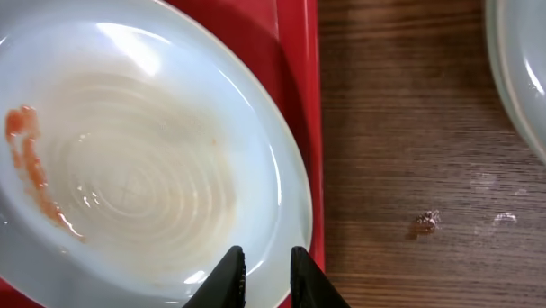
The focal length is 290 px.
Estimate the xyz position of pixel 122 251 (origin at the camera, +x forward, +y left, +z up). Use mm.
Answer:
(162, 85, -55)

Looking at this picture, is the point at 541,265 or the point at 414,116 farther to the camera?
the point at 541,265

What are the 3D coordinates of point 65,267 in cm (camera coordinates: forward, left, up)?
(16.7, 12.1, -6.6)

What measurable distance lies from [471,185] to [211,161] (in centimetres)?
11.5

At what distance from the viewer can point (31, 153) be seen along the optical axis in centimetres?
14.1

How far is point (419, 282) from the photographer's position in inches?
6.05

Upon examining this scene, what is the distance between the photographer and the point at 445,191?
0.130 meters

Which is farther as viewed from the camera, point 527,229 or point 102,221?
point 102,221

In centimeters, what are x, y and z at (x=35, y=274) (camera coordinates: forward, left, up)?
(16.0, 13.4, -6.8)

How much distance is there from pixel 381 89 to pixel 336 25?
30mm

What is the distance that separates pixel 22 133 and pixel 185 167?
0.081m

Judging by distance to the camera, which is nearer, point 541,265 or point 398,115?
point 398,115

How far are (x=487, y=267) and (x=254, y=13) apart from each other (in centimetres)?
16.1

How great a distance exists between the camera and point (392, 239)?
0.144 metres

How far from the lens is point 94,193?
147 millimetres

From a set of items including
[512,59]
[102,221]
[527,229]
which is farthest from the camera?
[102,221]

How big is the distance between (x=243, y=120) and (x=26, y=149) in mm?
111

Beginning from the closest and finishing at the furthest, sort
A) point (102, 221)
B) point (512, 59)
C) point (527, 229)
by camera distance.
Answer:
point (512, 59), point (527, 229), point (102, 221)

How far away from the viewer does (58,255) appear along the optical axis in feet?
0.543

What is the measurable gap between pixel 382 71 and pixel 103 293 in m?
0.192

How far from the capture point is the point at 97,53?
117 millimetres

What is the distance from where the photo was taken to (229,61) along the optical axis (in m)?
0.112

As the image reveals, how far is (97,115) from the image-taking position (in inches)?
5.07
